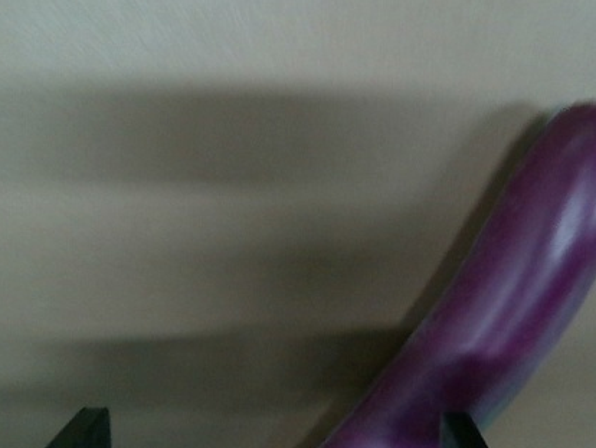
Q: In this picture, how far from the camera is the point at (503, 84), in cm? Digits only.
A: 18.2
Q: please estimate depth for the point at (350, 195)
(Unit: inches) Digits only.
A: 7.3
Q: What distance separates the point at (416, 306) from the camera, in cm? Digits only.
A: 20.3
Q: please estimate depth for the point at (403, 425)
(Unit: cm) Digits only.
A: 18.4
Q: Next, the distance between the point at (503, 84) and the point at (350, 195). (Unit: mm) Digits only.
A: 63
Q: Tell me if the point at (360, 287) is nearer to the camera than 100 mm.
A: nope
